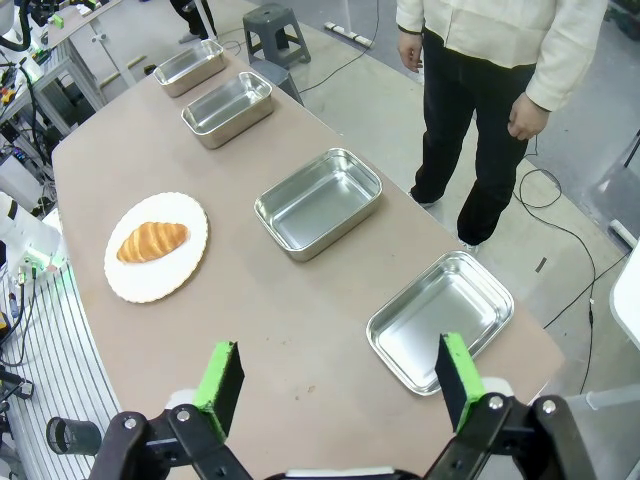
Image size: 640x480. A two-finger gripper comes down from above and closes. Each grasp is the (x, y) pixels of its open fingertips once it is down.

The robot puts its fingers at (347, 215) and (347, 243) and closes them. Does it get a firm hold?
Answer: No

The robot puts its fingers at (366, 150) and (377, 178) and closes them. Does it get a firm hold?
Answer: No

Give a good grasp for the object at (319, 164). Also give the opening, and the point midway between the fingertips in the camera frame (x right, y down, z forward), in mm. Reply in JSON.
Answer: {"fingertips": [[338, 218], [357, 240]], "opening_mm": 50, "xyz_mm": [41, -28, 558]}

